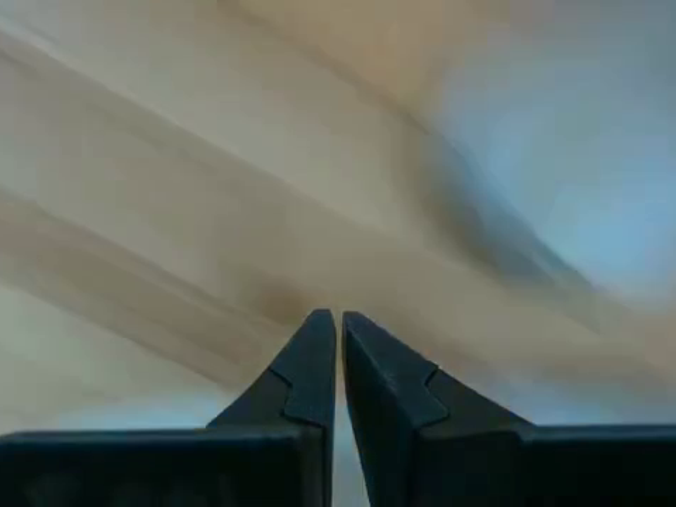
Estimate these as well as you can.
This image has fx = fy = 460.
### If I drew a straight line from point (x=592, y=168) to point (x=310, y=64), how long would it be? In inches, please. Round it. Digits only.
4

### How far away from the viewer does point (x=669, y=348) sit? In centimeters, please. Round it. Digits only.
17

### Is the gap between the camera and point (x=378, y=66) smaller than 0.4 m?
Yes.

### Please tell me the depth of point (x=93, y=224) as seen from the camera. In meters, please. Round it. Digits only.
0.14

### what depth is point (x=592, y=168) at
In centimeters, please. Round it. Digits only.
17

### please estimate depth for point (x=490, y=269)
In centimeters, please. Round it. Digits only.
16

